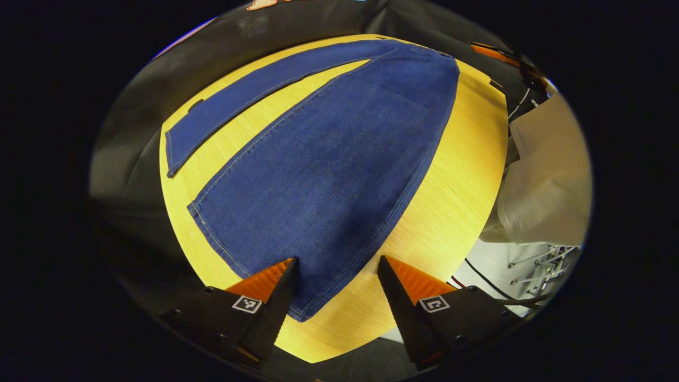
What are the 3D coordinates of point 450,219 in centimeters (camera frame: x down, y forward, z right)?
(2.9, 14.5, 11.3)

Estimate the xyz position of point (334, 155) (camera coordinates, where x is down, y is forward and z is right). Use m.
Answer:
(-0.046, 0.171, -0.005)

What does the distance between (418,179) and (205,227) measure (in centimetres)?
24.1

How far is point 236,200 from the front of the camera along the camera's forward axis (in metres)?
0.157

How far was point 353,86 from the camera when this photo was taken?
211mm

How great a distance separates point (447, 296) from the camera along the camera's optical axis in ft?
0.200

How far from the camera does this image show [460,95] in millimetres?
214

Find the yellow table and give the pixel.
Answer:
(456,196)

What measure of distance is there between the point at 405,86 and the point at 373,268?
0.978 feet

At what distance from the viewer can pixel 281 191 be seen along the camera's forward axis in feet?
0.522

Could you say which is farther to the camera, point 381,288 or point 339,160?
point 339,160

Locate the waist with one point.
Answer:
(440, 61)

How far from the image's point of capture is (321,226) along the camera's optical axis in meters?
0.147

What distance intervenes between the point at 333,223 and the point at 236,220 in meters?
0.100

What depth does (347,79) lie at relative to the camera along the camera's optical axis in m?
0.218

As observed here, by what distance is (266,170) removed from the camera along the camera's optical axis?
0.550 feet

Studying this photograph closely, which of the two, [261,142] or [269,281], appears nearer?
[269,281]

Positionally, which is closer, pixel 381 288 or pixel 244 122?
pixel 381 288

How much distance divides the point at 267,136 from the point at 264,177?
6.5 centimetres
